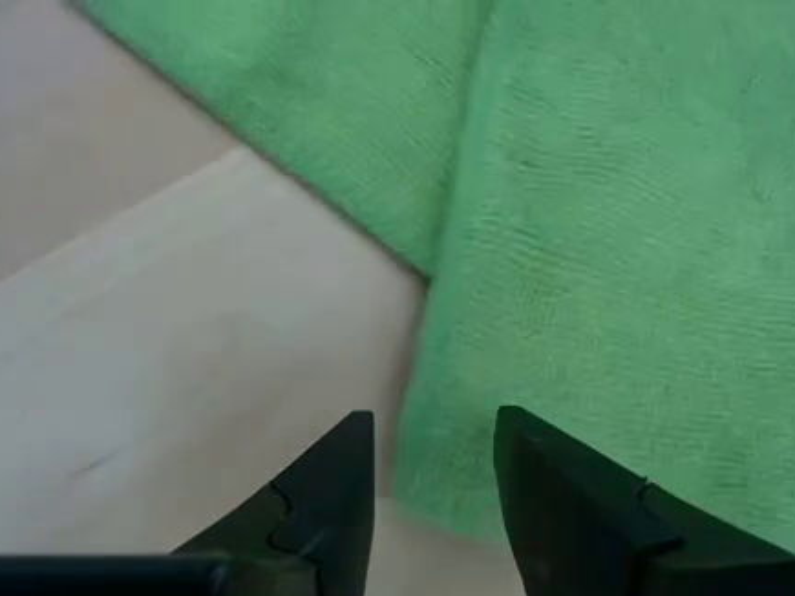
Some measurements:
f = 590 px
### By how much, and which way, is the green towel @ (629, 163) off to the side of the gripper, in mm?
Estimate: 52 millimeters to the right.

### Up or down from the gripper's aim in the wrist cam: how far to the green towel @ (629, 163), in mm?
Nudge it 46 millimeters up.

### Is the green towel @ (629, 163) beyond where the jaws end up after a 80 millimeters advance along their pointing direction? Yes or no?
No

